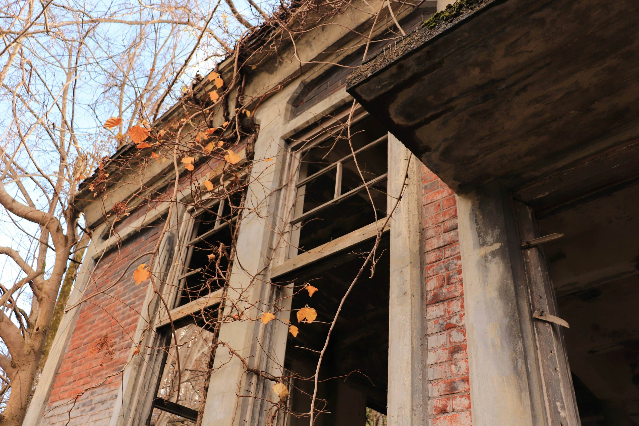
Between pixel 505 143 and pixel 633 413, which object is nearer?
pixel 505 143

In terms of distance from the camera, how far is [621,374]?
6.16 metres

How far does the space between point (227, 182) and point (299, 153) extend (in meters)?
0.89

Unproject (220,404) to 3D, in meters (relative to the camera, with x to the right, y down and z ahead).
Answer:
(-0.64, 1.24, 3.20)

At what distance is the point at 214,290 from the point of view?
526 cm

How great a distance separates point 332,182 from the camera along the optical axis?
547 centimetres

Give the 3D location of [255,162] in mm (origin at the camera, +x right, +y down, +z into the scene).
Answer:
(-564, -450, 4386)

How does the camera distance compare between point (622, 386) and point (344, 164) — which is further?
point (622, 386)

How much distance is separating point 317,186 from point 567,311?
3102 mm

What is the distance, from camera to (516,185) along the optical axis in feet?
8.20

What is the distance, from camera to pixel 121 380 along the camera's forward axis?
13.8 feet

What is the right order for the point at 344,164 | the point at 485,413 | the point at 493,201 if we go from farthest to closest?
the point at 344,164 > the point at 493,201 > the point at 485,413

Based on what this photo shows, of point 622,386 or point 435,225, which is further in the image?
point 622,386

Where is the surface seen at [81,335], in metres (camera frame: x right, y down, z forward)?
(-2.59, 1.33, 5.37)

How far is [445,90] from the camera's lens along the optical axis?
2.09m

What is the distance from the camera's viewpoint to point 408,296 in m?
2.60

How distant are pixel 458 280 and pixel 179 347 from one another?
2.15 meters

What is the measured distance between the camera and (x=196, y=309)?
164 inches

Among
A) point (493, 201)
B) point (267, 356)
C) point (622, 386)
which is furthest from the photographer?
point (622, 386)

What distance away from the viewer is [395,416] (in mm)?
2328

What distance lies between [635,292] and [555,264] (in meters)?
1.11

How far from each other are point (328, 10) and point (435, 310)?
9.73 ft

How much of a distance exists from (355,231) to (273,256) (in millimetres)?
790
